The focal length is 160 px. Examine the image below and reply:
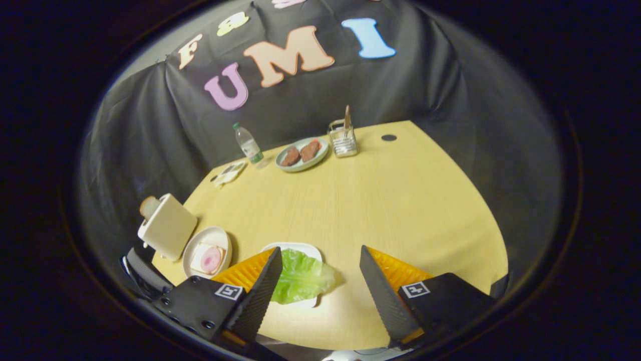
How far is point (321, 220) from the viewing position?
1.165ft

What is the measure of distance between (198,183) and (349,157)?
1090 mm

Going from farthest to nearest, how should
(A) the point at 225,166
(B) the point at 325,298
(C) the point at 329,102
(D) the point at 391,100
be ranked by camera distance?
(A) the point at 225,166, (C) the point at 329,102, (D) the point at 391,100, (B) the point at 325,298

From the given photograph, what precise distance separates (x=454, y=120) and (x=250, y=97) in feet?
3.602

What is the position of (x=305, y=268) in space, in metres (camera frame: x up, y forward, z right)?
(-0.156, 0.241, -0.033)

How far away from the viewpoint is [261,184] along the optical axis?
563mm

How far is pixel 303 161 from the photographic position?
559 millimetres

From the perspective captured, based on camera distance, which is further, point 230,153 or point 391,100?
point 230,153

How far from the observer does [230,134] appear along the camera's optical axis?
862mm

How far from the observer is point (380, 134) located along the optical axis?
2.059 ft

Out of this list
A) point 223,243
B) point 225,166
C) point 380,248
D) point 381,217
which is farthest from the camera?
point 225,166

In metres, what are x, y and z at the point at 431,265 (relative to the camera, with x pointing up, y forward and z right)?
(-0.148, 0.199, 0.175)

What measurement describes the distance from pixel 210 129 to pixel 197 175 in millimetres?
396

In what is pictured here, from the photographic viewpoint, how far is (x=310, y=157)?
558 mm

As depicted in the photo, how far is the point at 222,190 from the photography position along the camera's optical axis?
626 millimetres

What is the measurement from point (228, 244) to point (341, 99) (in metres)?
0.788

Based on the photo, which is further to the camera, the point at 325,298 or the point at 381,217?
the point at 381,217

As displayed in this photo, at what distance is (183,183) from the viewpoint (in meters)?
0.832

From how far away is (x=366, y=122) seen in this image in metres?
0.739

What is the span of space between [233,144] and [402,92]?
40.27 inches

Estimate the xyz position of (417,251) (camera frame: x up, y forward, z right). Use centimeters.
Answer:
(-12.6, 23.0, 15.8)

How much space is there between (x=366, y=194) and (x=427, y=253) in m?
0.211

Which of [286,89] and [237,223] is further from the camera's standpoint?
[286,89]
